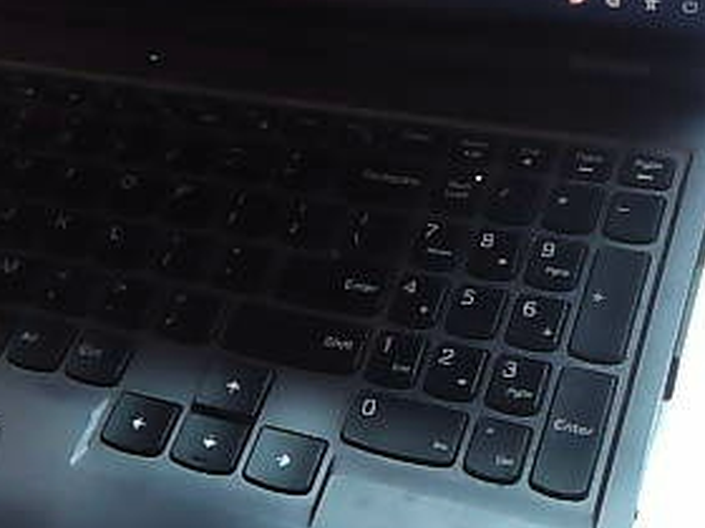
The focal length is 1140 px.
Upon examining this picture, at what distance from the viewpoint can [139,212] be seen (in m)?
0.34

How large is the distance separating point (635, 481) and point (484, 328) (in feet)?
0.18

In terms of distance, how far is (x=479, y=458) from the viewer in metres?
0.27

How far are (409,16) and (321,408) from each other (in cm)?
12.3

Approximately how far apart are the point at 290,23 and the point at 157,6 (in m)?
0.05

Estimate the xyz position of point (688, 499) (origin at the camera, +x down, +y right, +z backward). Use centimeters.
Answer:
(5.7, 8.1, -27.8)

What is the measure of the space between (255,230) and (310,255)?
1.9cm

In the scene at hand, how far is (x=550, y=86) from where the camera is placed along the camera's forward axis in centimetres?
33.8

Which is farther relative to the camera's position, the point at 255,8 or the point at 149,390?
the point at 255,8

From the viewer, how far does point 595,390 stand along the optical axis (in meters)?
0.28

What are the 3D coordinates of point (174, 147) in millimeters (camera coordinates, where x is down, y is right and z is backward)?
(-36, -54, -351)

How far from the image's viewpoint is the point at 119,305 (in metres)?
0.32

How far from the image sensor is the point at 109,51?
38.1 cm

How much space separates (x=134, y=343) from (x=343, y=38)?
11.7 centimetres

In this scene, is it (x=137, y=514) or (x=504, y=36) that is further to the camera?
(x=504, y=36)

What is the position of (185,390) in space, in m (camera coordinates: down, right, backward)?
(0.033, -0.044, -0.298)

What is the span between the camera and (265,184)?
33.6 centimetres

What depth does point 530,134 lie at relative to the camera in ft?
1.08

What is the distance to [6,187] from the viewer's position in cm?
35.3

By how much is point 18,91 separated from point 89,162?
0.04 m
